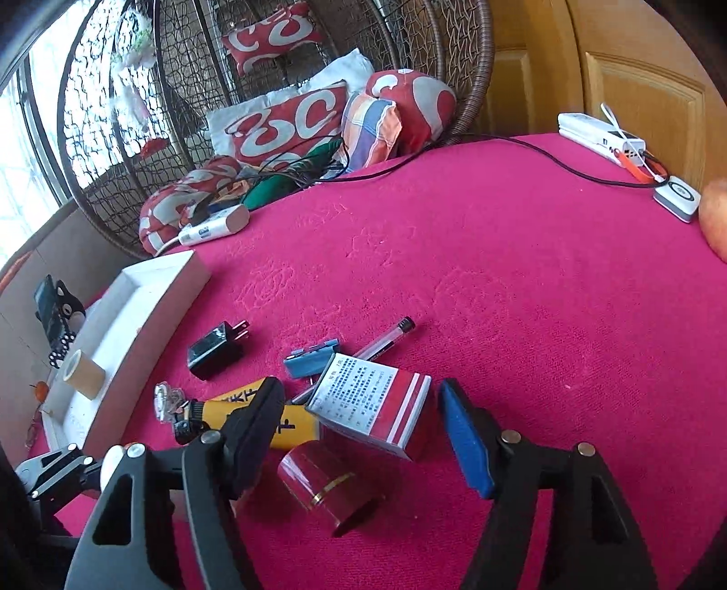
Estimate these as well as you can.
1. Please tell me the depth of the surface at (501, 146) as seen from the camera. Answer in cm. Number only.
31.5
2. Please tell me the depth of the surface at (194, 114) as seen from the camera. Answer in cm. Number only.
66.8
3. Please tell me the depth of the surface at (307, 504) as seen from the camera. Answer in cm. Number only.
9.4
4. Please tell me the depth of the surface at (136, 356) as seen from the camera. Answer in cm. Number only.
20.3
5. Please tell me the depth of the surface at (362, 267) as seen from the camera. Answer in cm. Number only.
22.7
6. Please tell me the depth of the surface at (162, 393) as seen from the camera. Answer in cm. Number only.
17.8
